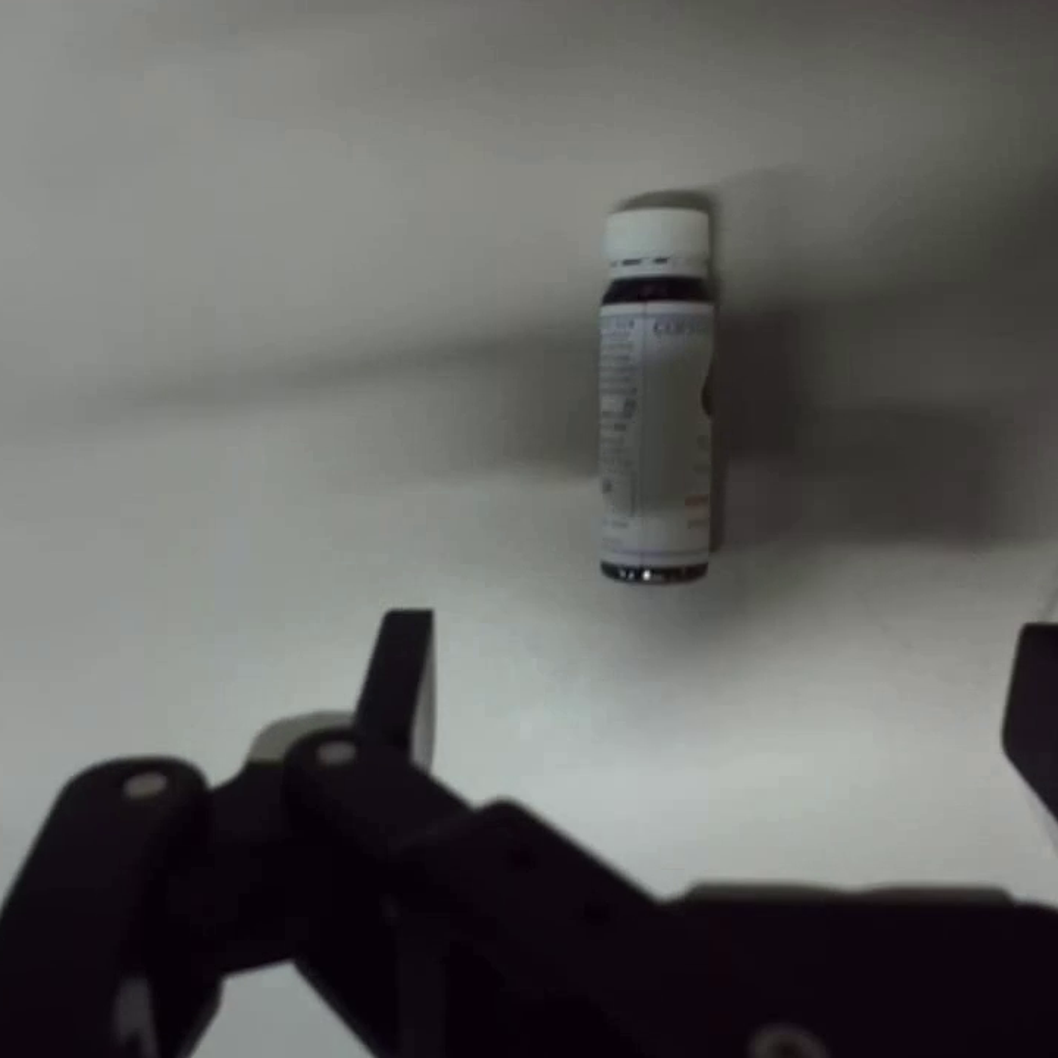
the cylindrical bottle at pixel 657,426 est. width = 1.0 inches
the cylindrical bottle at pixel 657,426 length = 3.4 inches
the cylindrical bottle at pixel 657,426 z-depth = 9.3 inches
